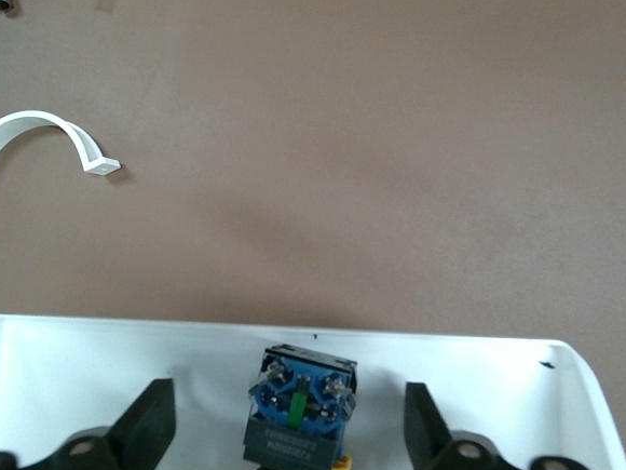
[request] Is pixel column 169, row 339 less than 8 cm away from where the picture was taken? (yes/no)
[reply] No.
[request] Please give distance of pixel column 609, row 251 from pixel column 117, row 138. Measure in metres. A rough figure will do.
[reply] 0.49 m.
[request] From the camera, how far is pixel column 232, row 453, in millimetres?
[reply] 192 mm.
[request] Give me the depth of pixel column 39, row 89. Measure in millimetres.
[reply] 474 mm.
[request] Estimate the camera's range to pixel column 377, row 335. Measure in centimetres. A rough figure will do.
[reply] 17 cm.
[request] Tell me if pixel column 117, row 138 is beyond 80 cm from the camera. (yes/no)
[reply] No.
